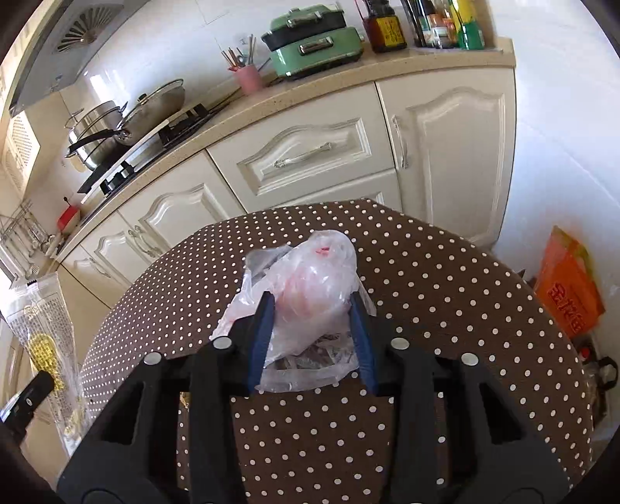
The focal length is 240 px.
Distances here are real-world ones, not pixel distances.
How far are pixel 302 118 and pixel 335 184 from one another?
0.618 ft

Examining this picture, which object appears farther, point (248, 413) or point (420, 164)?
point (420, 164)

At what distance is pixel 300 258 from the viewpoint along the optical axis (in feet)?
0.401

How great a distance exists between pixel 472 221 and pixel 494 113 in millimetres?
390

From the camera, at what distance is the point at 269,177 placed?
56.1cm

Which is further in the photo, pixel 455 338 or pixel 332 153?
pixel 332 153

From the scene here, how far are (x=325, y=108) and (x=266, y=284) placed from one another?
445 mm

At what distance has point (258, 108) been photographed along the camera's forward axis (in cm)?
43.8

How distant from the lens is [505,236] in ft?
2.284

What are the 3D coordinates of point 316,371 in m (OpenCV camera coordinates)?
(0.002, 0.073, 0.118)

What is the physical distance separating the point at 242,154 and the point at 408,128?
0.389 meters

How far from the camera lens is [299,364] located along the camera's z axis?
122 millimetres

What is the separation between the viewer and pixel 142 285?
0.276 m

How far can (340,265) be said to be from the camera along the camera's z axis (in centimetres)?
11.4

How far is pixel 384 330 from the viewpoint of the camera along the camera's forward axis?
3.29 inches

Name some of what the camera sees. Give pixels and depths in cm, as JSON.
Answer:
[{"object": "pinkish bag", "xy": [310, 295], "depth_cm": 10.9}]

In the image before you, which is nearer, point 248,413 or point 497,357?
point 497,357

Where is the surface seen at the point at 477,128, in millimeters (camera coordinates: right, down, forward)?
(431, -287, 464)
